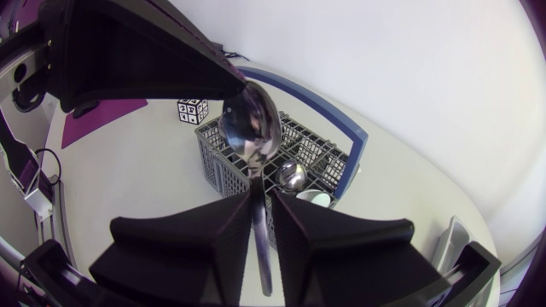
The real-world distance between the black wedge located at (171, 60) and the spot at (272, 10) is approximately 83.4 cm.
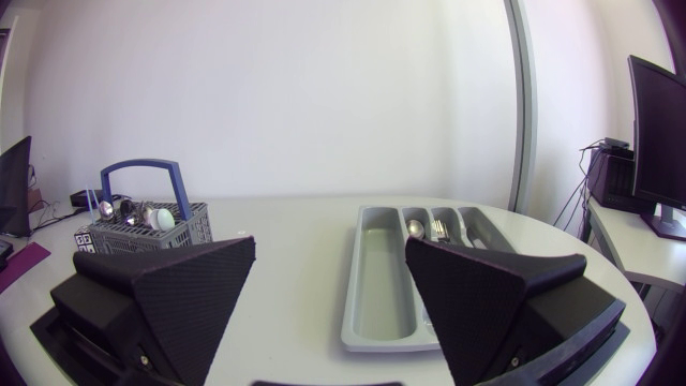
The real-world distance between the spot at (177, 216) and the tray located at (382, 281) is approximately 34.1 cm.
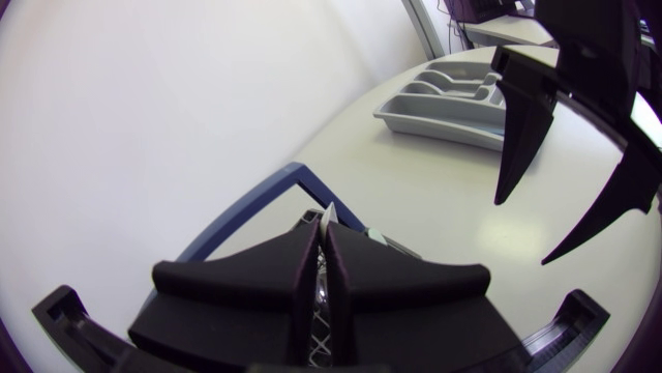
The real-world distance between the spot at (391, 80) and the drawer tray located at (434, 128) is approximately 44.9 cm.
